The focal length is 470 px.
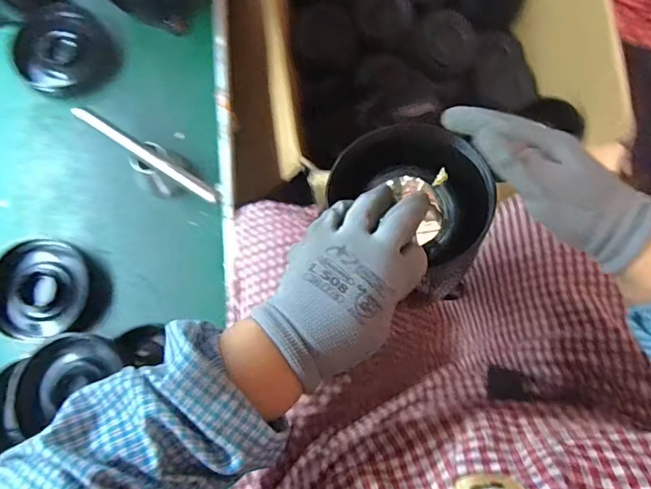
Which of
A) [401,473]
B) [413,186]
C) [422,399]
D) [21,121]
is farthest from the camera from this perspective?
[21,121]

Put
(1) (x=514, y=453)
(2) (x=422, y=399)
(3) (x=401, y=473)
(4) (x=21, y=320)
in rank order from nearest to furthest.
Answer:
(1) (x=514, y=453) < (3) (x=401, y=473) < (2) (x=422, y=399) < (4) (x=21, y=320)

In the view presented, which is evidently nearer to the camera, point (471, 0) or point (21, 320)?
point (21, 320)

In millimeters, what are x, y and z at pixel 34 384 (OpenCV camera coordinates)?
(-309, 149, 510)

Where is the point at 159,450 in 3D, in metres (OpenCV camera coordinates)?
(-0.092, 0.114, 0.264)

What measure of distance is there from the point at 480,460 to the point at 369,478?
0.075 m

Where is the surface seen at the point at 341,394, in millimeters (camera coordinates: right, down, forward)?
(16, 148, 465)

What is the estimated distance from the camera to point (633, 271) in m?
0.313

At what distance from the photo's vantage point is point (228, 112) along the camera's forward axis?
62.7 centimetres

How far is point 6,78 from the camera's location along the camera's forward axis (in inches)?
24.81

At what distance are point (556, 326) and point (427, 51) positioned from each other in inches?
24.67

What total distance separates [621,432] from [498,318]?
0.248m

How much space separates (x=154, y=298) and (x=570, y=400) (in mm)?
461

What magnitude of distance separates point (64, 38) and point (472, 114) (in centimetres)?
56.1

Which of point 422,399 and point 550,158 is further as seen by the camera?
point 422,399

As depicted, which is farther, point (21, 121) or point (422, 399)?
point (21, 121)

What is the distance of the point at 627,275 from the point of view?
1.039 ft

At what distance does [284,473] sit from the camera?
437 mm

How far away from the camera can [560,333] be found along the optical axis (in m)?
0.467

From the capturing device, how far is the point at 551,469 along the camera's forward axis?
0.828ft

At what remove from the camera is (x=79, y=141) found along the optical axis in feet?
2.069

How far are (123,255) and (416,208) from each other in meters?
0.405

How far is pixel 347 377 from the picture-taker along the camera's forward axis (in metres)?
0.473
